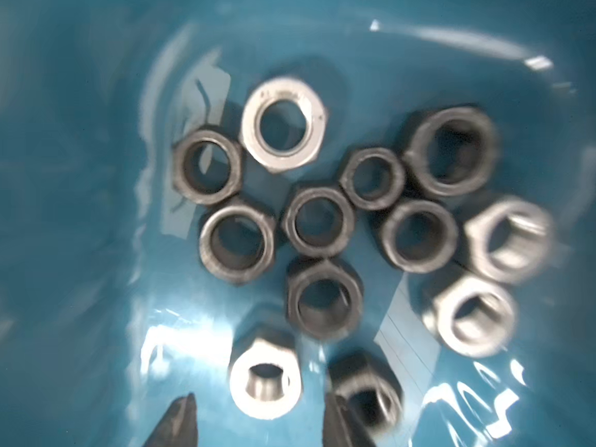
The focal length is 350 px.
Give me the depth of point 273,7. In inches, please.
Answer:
4.0 in
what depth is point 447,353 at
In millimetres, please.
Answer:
130 mm
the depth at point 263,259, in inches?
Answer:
4.2 in
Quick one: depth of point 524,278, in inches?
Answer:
4.5 in
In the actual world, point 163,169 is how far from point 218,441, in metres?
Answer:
0.100 m
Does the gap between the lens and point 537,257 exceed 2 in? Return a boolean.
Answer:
True
